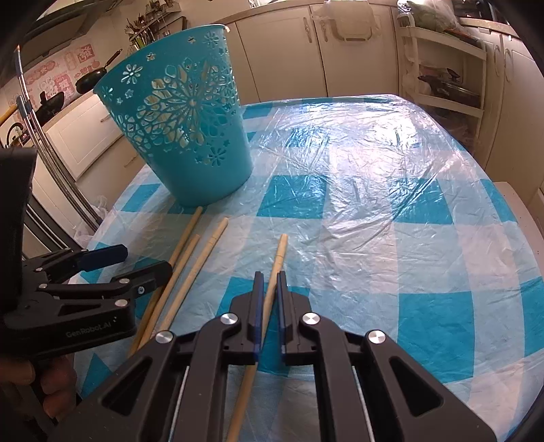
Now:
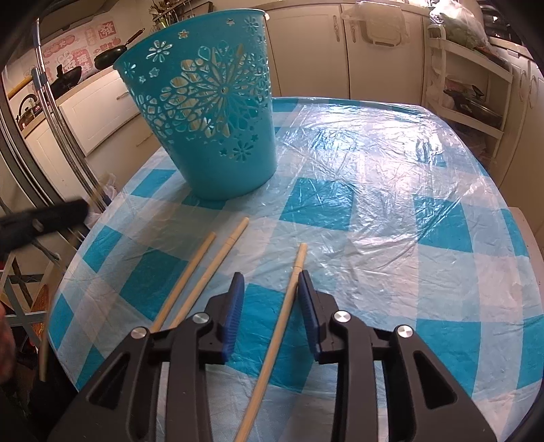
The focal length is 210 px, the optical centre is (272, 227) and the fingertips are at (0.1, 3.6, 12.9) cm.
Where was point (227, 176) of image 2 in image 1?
[205, 182]
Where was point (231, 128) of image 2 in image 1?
[203, 136]
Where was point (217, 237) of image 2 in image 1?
[200, 239]
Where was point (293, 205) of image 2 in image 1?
[269, 201]
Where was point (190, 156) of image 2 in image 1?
[169, 167]
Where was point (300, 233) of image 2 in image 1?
[276, 225]
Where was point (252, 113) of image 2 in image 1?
[221, 120]
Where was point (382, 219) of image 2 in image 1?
[355, 203]
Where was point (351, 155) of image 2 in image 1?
[323, 149]
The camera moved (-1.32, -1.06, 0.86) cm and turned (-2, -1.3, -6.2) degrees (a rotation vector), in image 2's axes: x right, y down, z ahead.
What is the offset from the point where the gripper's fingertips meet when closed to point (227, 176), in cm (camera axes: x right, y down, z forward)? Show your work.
Same point in image 1: (205, 182)
Lens distortion: too large to triangulate
Depth by eye ~ 17.4 cm
Right of the camera ~ -3.8 cm
Down from the camera ~ -4.4 cm
Offset = (right, down, depth) - fingertips = (-3.8, -4.4, 17.4) - (0.1, 3.6, 12.9) = (-3.9, -8.0, 4.5) cm
If I closed now, would that point be between the fingertips? no
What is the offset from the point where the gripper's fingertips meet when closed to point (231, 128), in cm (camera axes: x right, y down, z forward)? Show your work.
Same point in image 1: (203, 136)
Lens distortion: too large to triangulate
Depth by eye ~ 14.1 cm
Right of the camera ~ -3.0 cm
Down from the camera ~ -7.4 cm
Offset = (right, down, depth) - fingertips = (-3.0, -7.4, 14.1) - (0.1, 3.6, 12.9) = (-3.1, -11.0, 1.2) cm
If I closed now, would that point be between the fingertips? no
